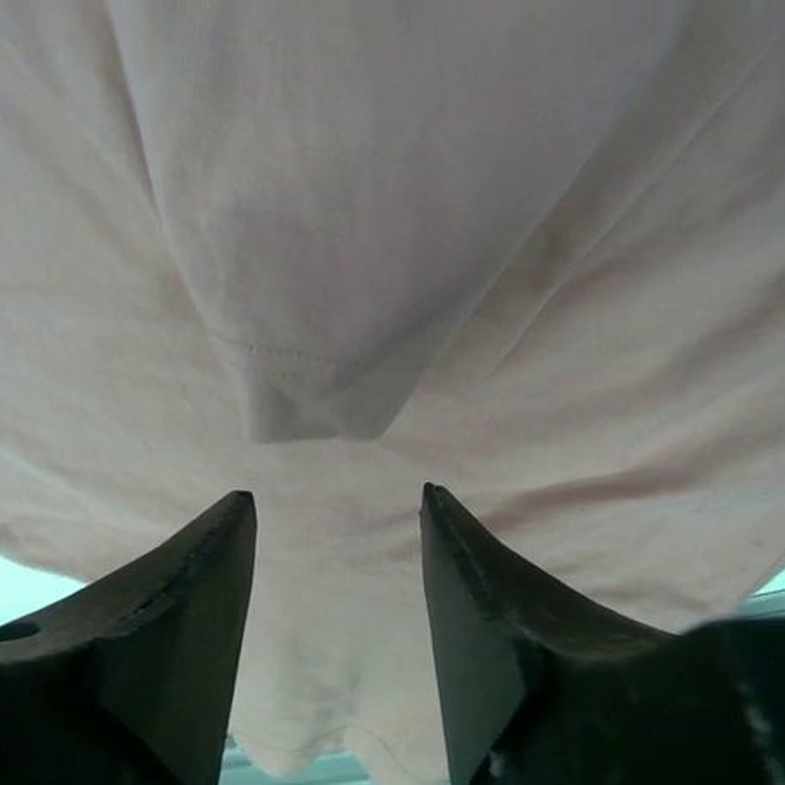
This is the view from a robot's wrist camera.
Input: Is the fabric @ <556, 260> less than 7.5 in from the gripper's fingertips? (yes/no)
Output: yes
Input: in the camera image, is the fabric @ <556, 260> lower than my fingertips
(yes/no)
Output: no
